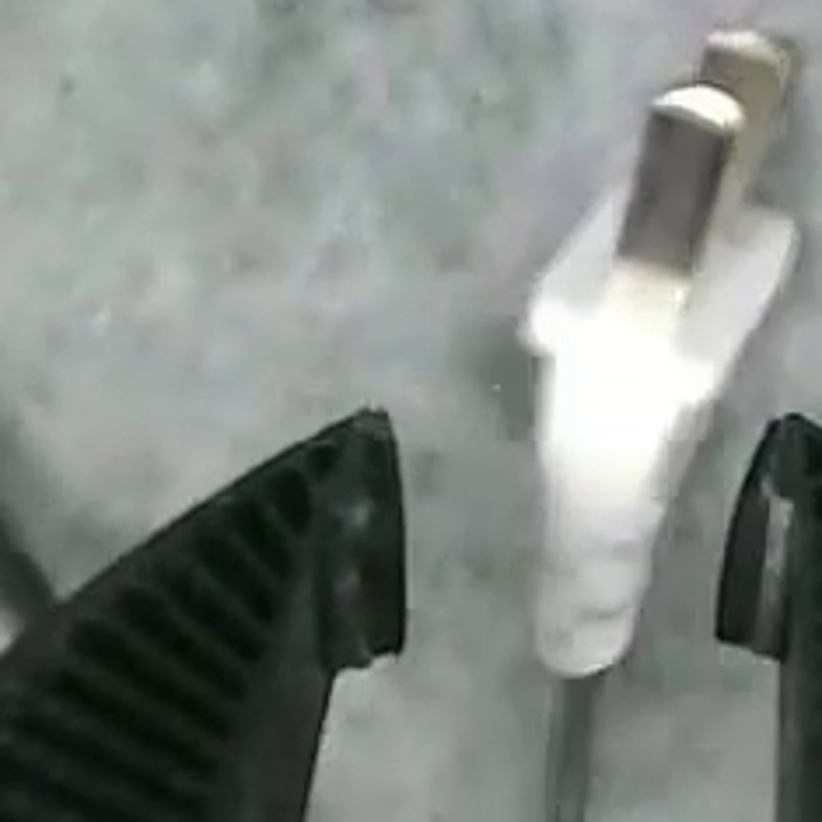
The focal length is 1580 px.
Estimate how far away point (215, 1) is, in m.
0.13
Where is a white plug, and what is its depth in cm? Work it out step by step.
Location: (666, 278)
Edges: (534, 300), (727, 382)
Apparent size = √((727 − 534)² + (382 − 300)²) = 210 px
Real size ≈ 1.7 cm
Distance = focal length × real size / apparent size = 1580 × 1.7 / 210 = 12.8 cm
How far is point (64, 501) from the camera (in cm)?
14.6
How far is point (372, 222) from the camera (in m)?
0.14
